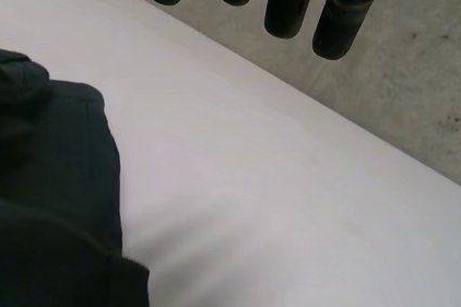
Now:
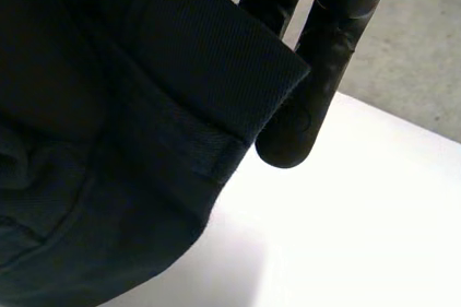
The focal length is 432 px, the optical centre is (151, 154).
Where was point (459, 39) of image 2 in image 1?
out of view
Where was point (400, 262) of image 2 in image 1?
out of view
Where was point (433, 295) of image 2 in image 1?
out of view
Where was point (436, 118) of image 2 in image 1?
out of view
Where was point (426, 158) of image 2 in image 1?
out of view
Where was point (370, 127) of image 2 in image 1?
out of view
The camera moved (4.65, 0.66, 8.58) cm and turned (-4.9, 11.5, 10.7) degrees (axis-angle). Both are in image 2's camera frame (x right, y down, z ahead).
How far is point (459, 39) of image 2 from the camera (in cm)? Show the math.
In image 1: out of view, so can't triangulate
Estimated depth ~ 53.1 cm
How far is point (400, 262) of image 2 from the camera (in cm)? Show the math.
In image 1: out of view, so can't triangulate
Estimated depth ~ 27.9 cm
